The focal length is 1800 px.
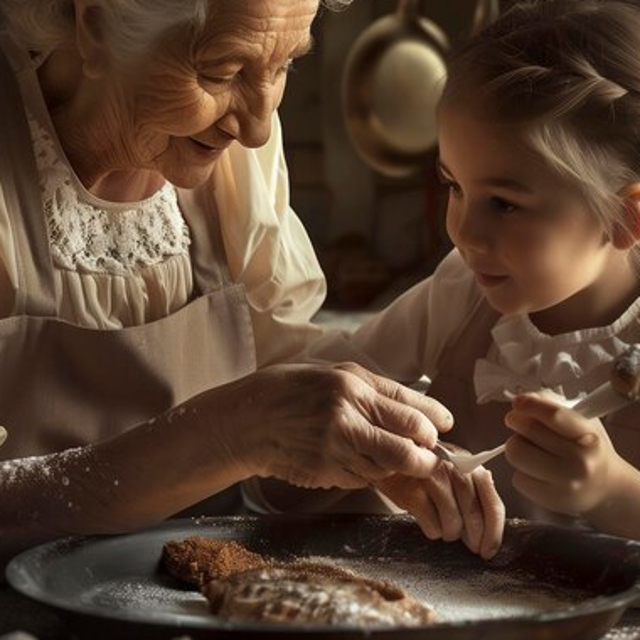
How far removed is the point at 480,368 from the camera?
1943mm

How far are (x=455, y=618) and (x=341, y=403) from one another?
0.23m

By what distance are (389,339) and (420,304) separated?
0.18 ft

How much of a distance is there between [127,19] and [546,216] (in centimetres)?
45

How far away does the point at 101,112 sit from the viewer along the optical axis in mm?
1872

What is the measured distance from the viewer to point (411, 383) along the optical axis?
6.52ft

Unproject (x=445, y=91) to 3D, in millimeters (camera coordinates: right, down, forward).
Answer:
(130, -236, 1862)

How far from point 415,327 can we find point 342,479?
503 millimetres

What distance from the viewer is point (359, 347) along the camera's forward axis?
2.07m

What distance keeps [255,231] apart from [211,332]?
0.43 ft

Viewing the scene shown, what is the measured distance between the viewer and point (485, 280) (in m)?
1.81

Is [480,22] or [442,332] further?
[480,22]

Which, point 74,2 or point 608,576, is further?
point 74,2

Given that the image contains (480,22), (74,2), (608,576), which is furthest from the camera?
(480,22)

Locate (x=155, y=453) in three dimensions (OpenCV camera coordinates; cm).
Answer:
(-15, 12, 162)

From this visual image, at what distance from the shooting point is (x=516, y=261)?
1770 mm

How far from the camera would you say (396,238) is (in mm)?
3499

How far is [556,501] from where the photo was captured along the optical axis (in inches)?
60.0

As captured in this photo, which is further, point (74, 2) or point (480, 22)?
point (480, 22)

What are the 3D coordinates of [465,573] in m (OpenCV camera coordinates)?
(0.12, 0.21, 1.54)

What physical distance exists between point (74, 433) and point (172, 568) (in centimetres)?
40

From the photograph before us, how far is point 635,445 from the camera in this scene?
1816 mm

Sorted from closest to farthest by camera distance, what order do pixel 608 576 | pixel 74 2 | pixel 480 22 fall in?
pixel 608 576, pixel 74 2, pixel 480 22
